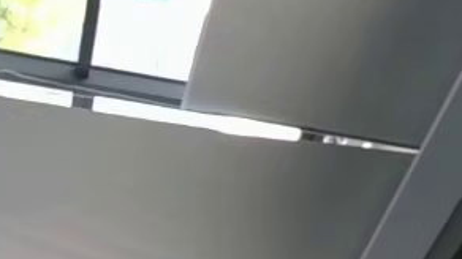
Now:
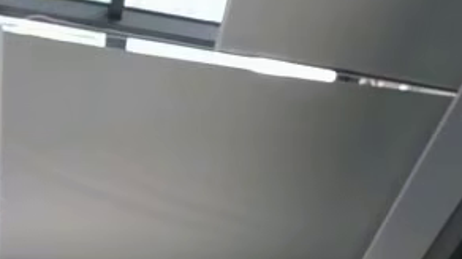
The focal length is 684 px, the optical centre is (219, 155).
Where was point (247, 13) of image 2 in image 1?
[214, 69]
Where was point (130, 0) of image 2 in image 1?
[97, 60]
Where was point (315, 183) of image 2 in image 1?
[282, 240]
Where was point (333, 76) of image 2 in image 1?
[297, 135]
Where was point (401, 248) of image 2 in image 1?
out of view
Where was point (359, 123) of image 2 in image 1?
[325, 180]
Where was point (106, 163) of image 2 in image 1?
[72, 220]
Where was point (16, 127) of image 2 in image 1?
out of view
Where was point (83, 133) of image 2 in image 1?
[48, 190]
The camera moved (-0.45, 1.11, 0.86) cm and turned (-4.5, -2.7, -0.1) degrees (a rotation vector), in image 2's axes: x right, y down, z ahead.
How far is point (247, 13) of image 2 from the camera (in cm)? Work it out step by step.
Match in image 1: (214, 69)
Lens distortion: small
Corrected for the turn = (214, 69) rotated by (4.5, 2.7, 0.1) degrees = (247, 14)
Shift in y = 14 − 13 = 1 px, too small to triangulate
Estimated depth ≈ 210.5 cm
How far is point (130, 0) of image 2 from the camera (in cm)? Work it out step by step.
Match in image 1: (97, 60)
Lens distortion: small
Corrected for the turn = (97, 60) rotated by (4.5, 2.7, 0.1) degrees = (129, 5)
Shift in y = 5 − 0 = 5 px, too small to triangulate
Estimated depth ≈ 218.9 cm
